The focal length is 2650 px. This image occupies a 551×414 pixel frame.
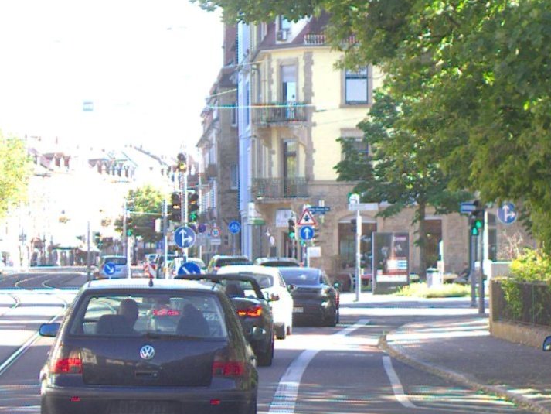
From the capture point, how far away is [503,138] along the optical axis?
3861 cm

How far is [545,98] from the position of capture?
30464 mm

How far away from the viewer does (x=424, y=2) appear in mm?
28737

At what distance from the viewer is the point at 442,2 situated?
29.1 meters

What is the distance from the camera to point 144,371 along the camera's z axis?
65.1 feet

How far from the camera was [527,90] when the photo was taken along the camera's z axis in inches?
1195

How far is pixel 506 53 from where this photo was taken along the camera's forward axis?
89.1 feet
